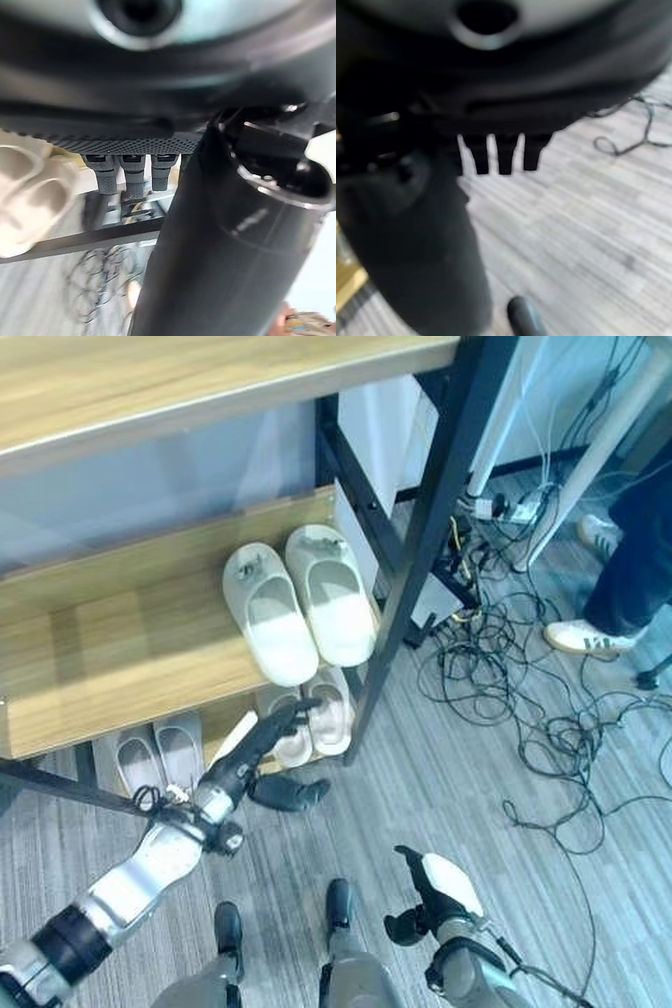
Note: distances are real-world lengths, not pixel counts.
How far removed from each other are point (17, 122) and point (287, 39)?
66 millimetres

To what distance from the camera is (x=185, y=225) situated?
6.0 centimetres

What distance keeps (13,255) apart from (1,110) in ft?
1.34

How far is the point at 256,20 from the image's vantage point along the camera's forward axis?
0.131 ft

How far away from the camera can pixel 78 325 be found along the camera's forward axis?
0.72m

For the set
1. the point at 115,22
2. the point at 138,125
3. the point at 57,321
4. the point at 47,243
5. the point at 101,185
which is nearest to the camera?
the point at 115,22

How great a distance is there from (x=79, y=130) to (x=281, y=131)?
0.05 meters

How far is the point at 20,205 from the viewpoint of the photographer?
1.239 feet

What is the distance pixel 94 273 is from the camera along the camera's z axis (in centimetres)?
84.0

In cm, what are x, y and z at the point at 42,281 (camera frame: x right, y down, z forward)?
(-39.6, 35.9, 64.3)

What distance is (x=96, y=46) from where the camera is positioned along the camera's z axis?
41 millimetres

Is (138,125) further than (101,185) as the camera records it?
No

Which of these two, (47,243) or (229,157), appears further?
(47,243)

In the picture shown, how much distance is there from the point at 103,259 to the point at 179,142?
961 millimetres

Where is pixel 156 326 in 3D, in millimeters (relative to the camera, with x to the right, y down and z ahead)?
(-4, 52, 67)

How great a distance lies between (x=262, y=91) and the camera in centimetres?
5.1

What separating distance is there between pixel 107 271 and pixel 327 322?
0.94m

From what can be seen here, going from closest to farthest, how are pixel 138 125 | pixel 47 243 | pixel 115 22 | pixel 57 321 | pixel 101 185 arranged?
1. pixel 115 22
2. pixel 138 125
3. pixel 101 185
4. pixel 47 243
5. pixel 57 321

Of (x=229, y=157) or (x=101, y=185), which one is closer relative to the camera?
(x=229, y=157)

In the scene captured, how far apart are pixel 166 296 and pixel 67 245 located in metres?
0.36

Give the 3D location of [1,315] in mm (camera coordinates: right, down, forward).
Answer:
(-434, 384, 516)

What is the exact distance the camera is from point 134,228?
0.34 meters

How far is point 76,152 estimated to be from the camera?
0.335 ft
